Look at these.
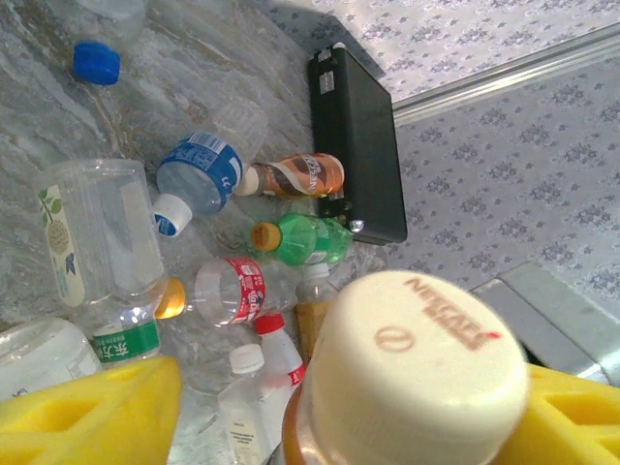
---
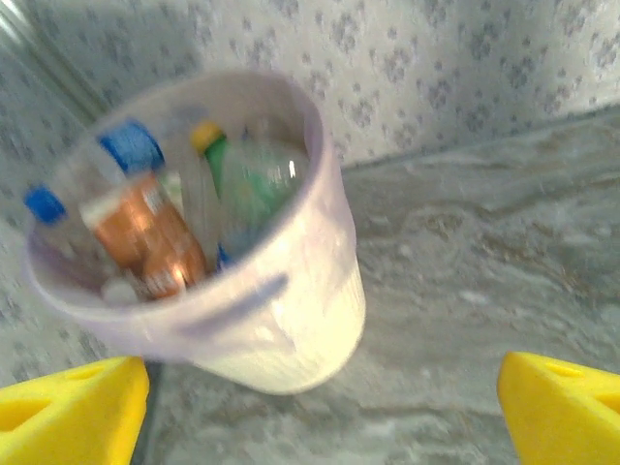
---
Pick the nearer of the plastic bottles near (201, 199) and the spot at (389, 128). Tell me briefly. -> the plastic bottles near (201, 199)
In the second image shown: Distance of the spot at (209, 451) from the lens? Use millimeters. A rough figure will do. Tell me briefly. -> Looks like 464mm.
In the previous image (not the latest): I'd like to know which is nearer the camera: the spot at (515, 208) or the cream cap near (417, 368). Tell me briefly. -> Pretty sure it's the cream cap near (417, 368).
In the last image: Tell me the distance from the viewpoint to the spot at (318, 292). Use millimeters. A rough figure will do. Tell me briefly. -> It's about 293mm away.
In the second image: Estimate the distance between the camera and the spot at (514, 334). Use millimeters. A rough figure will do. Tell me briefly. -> Somewhere near 443mm.
